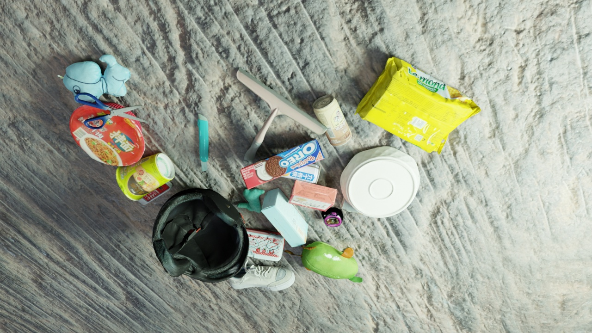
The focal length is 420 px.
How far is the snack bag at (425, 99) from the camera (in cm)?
95.9
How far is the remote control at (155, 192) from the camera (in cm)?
125.3
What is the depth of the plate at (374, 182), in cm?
109.8
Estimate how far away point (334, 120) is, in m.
0.978
